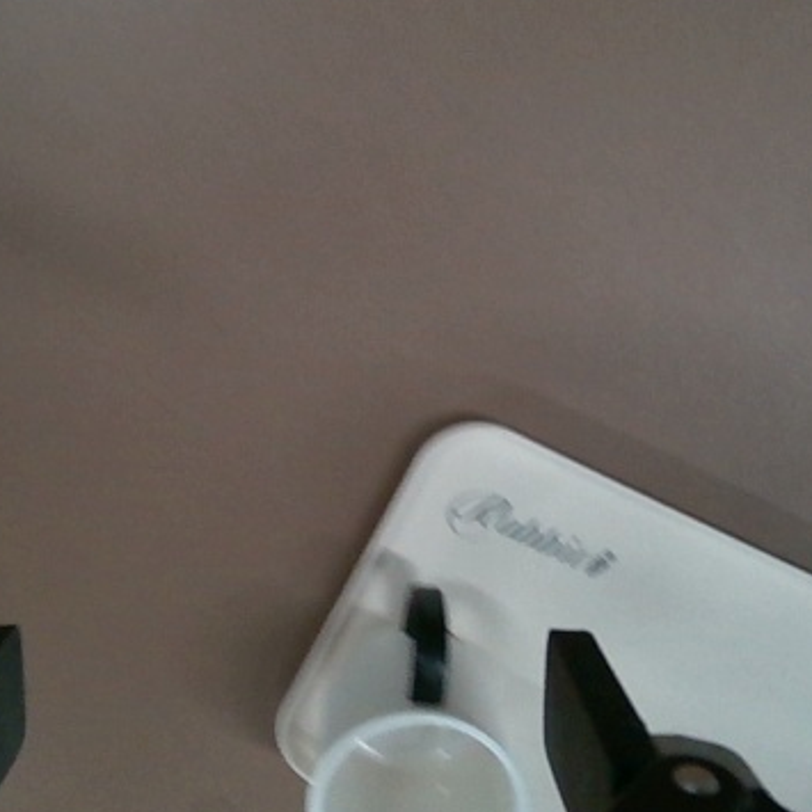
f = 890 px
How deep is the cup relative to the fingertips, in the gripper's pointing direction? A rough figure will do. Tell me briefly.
25 cm more.
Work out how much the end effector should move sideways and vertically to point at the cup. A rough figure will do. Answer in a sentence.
Move the gripper 5 cm to the right and 18 cm down.
